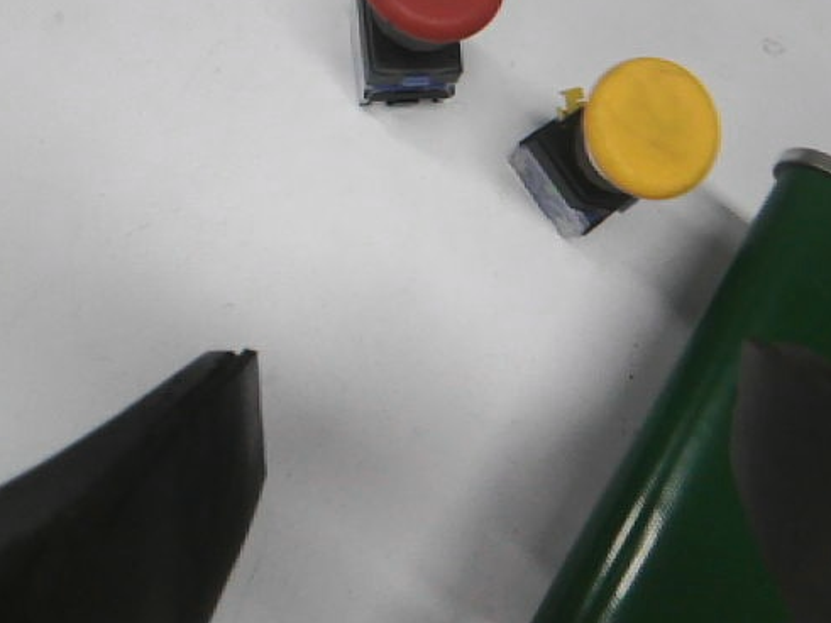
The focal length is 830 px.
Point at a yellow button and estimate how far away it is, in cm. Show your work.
Pixel: (650, 112)
Opposite edges: (589, 97), (713, 159)
Span in the image = sqrt((713 - 589)^2 + (159 - 97)^2) = 139 px
Real span: about 3.7 cm
Distance = focal length * real span / span in the image = 830 * 3.7 / 139 = 22.1 cm
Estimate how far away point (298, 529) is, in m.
0.25
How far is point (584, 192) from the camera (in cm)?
25.3
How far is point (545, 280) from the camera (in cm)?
28.3
